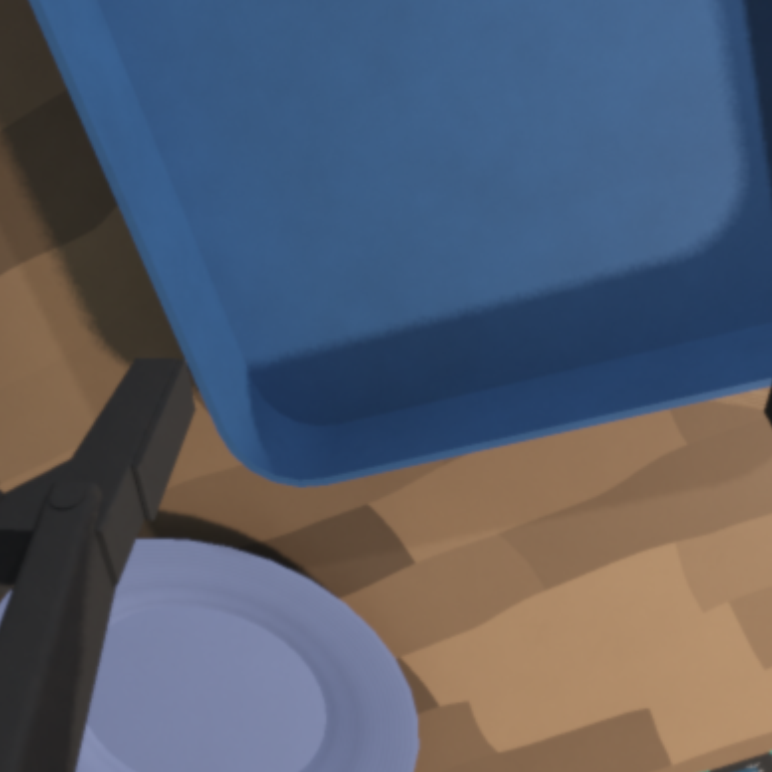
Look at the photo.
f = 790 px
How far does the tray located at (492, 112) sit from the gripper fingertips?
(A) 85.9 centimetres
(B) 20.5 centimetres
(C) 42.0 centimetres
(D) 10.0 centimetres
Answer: B
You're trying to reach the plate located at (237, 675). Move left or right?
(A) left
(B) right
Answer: A
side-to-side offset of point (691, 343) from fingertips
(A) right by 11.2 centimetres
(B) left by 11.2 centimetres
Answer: A
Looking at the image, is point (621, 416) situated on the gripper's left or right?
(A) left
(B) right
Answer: B
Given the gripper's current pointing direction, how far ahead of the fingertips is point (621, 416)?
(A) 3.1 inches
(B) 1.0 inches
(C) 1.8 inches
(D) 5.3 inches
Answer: D
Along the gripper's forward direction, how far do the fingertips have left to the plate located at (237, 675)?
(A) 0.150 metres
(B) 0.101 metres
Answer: A
